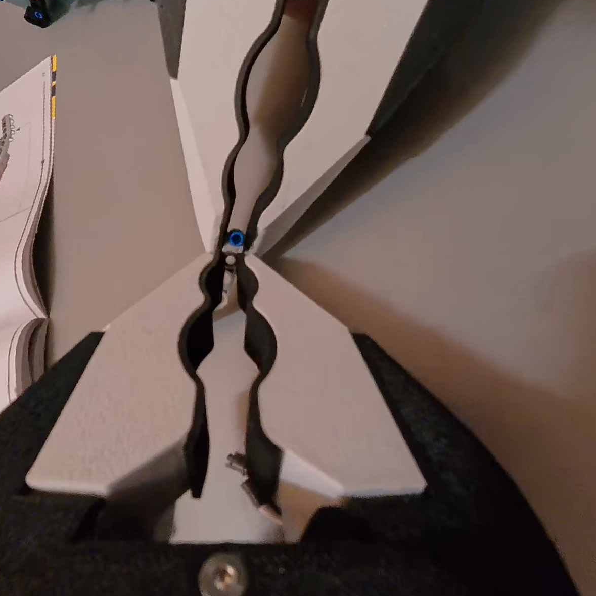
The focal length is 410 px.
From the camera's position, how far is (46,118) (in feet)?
0.795

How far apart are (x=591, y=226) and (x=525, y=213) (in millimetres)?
17

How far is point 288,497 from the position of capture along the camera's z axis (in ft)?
0.234

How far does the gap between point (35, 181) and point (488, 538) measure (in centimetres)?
27.5

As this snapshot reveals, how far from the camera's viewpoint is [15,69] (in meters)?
0.272

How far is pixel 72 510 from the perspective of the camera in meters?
0.056

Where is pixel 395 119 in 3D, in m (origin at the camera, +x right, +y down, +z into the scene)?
(0.035, -0.069, 0.168)

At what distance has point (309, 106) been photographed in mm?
130

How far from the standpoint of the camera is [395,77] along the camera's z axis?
124mm

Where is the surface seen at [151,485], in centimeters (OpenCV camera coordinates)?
(-2.5, 3.1, 6.4)

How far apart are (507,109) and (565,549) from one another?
13.5 centimetres

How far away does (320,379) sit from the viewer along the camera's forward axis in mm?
86

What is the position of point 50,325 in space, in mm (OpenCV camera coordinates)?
(-134, 15, 198)

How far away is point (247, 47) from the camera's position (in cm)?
11.7

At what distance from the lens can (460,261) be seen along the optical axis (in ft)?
0.484
